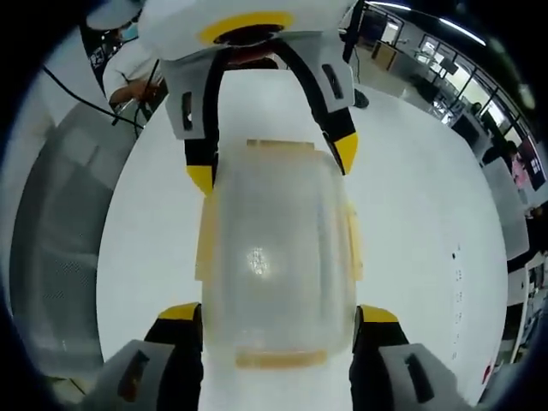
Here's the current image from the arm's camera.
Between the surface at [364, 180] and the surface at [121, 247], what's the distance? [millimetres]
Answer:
Approximately 361 millimetres.
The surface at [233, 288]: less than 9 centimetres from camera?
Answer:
No.
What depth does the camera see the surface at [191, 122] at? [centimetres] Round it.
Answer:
Approximately 10 centimetres.
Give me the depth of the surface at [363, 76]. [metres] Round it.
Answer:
Approximately 1.77 metres.
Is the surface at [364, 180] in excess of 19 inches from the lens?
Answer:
No.
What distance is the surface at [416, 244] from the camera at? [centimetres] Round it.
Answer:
Approximately 21 centimetres.
